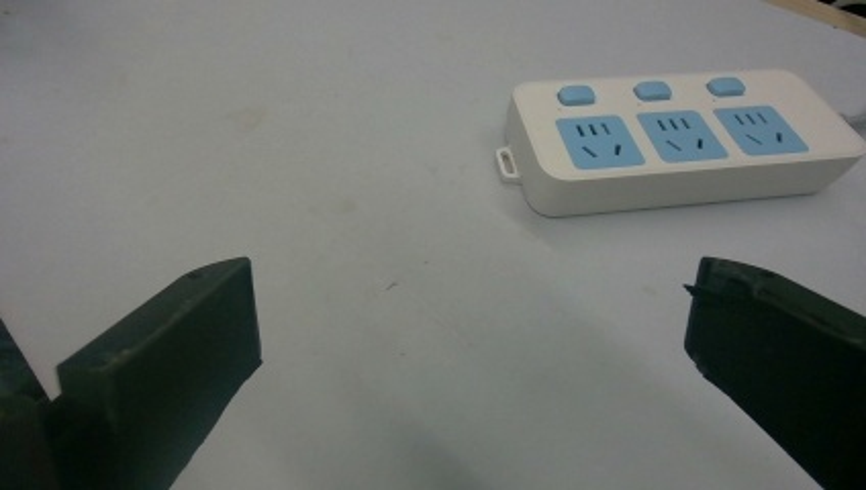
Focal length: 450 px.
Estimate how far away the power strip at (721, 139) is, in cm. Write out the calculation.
Actual size: about 17.7 cm
Opposite edges: (496, 151), (855, 132)
Size in the image = sqrt((855 - 496)^2 + (151 - 132)^2) = 360 px
Depth = focal length * actual size / size in the image = 450 * 17.7 / 360 = 22.1 cm
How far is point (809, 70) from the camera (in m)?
0.298
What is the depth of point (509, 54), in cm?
29.6
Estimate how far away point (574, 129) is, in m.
0.213
